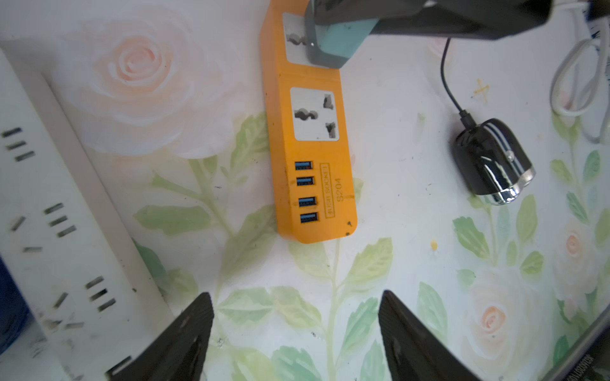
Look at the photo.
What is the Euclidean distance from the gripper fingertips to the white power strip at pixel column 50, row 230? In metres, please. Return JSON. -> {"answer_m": 0.128}
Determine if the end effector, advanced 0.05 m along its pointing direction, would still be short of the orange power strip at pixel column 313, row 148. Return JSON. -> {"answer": true}
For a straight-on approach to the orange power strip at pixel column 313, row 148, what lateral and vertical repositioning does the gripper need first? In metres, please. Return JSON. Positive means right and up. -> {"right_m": 0.010, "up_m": 0.045}
